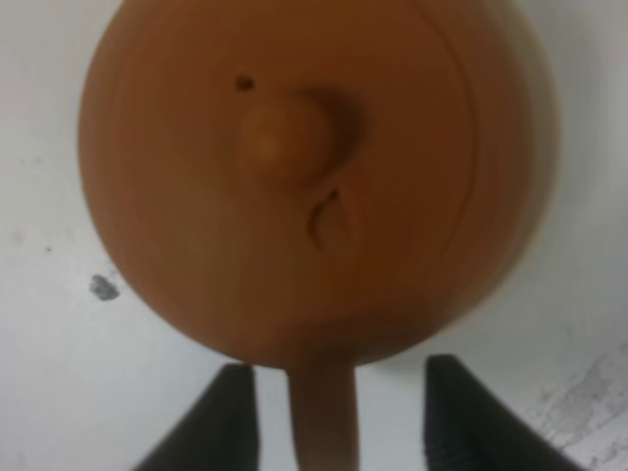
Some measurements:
From the viewpoint of this photo, the surface at (48,151) is 17cm away.
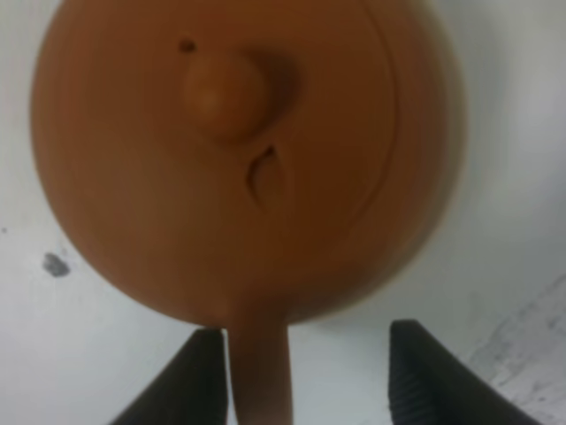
From the viewpoint of this photo, the surface at (559,305) is 16cm away.
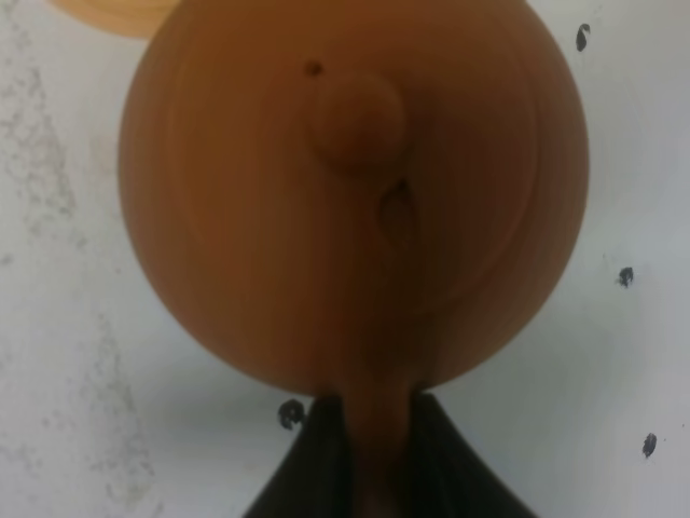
From the viewpoint of this photo, the surface at (686,375) is 29cm away.
